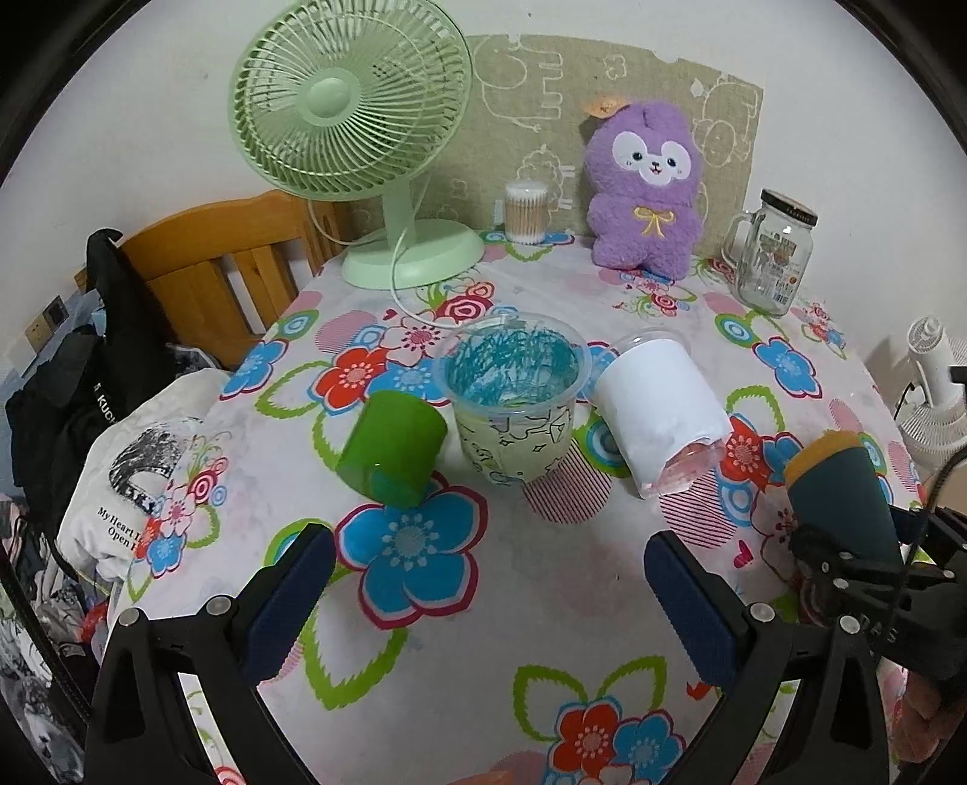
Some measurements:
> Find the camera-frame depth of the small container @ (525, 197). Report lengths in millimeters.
390 mm
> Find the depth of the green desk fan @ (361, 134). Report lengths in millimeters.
219 mm
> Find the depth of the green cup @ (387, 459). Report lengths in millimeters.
178 mm
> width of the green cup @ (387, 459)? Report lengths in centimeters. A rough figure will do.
5 cm
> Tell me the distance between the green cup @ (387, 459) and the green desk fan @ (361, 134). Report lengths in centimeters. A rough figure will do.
26 cm
